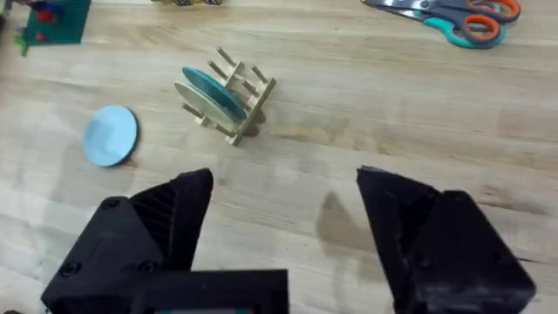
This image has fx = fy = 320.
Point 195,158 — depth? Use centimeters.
The camera is 53.4 cm from point 195,158.

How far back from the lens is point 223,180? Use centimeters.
It's about 51.2 cm away.

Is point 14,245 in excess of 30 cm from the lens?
Yes

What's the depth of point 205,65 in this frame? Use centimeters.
Depth: 56.7 cm.

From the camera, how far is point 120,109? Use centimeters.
Close to 58.8 cm.

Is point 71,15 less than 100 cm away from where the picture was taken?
Yes

